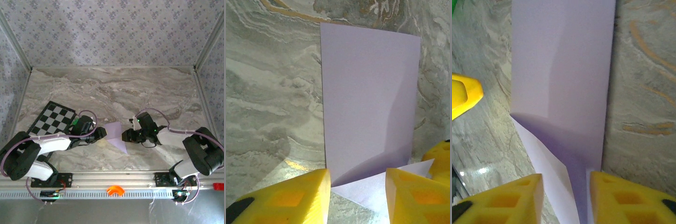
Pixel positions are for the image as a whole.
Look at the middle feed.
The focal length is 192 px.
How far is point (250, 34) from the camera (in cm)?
7.9
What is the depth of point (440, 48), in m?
0.202
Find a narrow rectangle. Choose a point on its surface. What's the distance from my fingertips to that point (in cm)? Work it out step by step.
Where the fingertips would meet: at (357, 179), depth ≈ 9.3 cm
Narrow rectangle: at (367, 92), depth ≈ 13.4 cm
Ahead = object depth − fingertip depth = 13.4 − 9.3 = 4.1 cm
Right of the fingertips ≈ 0.8 cm
Down from the fingertips ≈ -4.5 cm
Straight-line distance = √(ahead² + right² + down²) = √(4.1² + 0.8² + (-4.5)²) = 6.1 cm
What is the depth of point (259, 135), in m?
0.088
